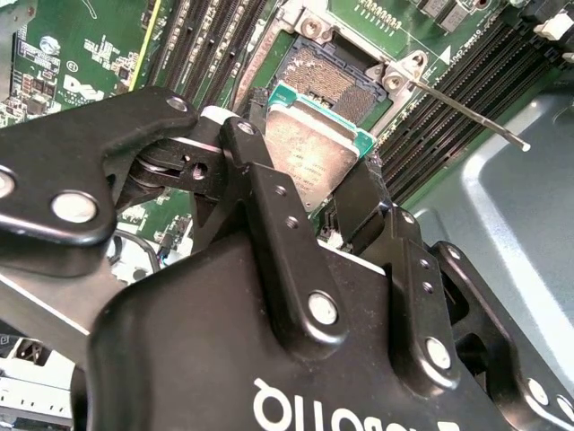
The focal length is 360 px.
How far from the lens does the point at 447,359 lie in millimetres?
75

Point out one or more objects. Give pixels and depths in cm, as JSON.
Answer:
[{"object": "thin locking lever", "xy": [466, 113], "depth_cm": 13.1}, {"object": "cpu", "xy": [305, 153], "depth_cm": 15.1}]

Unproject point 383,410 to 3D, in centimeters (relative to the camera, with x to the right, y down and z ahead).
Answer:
(1.8, 3.7, 6.6)

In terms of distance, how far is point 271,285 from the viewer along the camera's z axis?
0.072 meters

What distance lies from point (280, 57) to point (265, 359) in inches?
5.52

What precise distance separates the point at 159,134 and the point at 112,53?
98mm

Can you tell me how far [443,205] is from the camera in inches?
8.01

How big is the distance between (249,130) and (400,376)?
84mm

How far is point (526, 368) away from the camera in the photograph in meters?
0.092

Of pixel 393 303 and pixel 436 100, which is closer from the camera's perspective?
pixel 393 303

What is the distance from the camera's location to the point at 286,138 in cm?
14.8

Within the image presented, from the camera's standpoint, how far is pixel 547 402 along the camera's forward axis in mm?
86

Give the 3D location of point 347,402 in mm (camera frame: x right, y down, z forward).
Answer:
(11, 34, 63)

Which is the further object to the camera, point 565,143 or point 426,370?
point 565,143

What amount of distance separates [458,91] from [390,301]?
0.130 metres

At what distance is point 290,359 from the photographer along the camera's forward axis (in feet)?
0.212

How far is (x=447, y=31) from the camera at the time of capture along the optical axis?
15.5 cm

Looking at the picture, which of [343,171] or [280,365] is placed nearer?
[280,365]
